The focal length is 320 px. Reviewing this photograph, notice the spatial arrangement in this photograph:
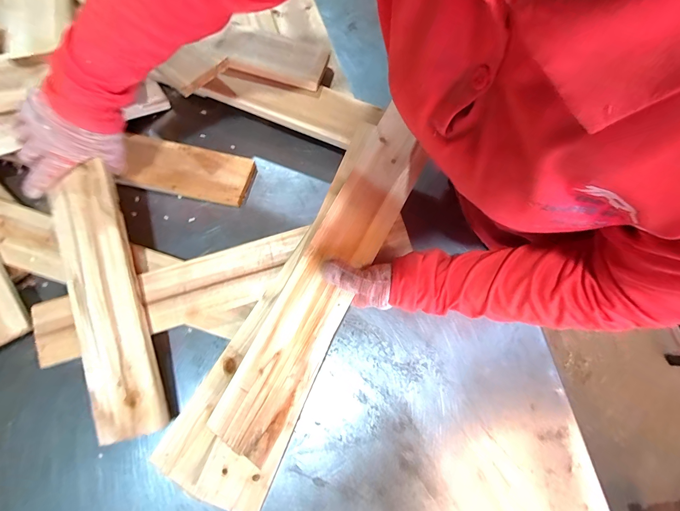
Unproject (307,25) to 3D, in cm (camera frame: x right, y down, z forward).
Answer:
(-5.6, -39.0, 53.9)

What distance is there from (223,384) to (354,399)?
0.551 feet

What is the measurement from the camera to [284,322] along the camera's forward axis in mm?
377

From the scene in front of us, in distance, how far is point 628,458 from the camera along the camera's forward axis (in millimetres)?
1042

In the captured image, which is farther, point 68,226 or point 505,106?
point 68,226

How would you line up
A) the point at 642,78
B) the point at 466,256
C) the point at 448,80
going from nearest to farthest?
the point at 642,78 → the point at 448,80 → the point at 466,256

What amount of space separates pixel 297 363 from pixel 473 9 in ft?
1.15

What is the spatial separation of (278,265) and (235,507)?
28.3cm

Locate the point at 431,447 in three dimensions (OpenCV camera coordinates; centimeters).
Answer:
(11.8, 24.7, 40.9)

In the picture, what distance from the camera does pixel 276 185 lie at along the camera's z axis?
0.51 m

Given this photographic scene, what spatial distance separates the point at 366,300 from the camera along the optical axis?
39.0 cm

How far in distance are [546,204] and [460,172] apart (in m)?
0.06

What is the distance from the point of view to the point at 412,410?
41.9 centimetres

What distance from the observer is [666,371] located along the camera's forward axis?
113.5 cm

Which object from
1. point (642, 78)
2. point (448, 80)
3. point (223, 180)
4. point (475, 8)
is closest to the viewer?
point (642, 78)

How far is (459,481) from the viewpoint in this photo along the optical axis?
15.71 inches

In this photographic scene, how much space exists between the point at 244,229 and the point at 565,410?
0.51 m

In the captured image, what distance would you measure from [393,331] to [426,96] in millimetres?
315

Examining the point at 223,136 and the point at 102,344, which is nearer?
the point at 102,344

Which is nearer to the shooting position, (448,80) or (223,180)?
(448,80)

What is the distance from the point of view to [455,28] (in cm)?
19.4

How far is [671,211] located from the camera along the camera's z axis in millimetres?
149

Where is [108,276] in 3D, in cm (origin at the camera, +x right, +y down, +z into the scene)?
(-28.8, 2.5, 39.5)
